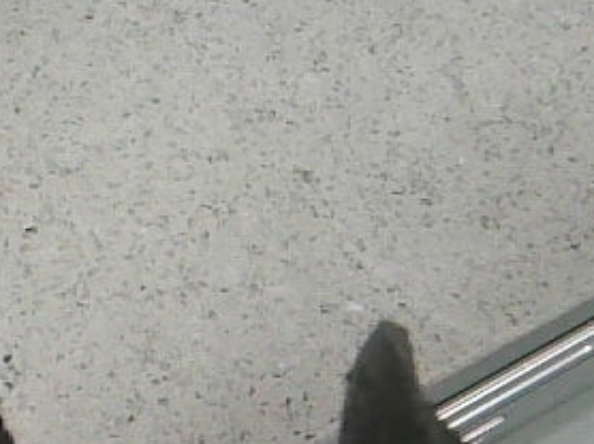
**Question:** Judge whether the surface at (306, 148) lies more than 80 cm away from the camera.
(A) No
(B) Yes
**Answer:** (A) No

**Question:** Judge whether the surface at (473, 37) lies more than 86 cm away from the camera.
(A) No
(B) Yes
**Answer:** (A) No

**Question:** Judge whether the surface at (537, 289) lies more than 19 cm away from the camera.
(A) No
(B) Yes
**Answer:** (B) Yes

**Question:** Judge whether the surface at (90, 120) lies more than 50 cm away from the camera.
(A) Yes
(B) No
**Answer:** (B) No

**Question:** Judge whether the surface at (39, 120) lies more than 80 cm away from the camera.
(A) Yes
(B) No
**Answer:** (B) No

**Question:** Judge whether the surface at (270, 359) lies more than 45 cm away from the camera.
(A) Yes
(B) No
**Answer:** (B) No

